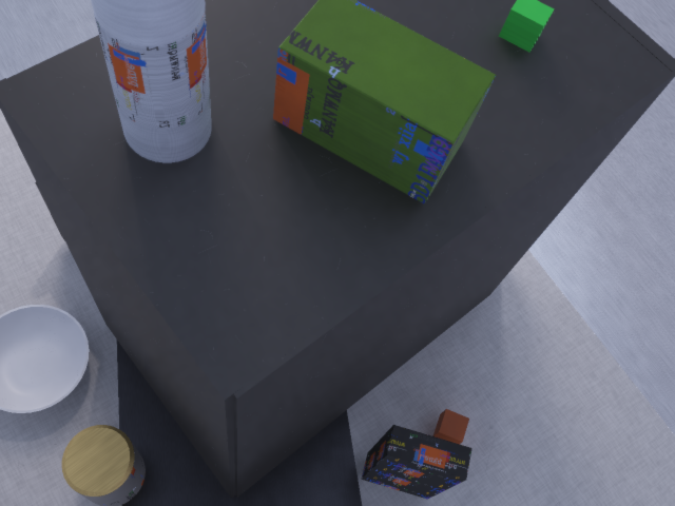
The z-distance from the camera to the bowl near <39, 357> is 897 mm.
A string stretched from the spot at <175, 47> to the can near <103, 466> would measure 519 mm.
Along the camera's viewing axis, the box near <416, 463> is 735 mm out.
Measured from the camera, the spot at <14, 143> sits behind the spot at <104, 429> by 258 mm.
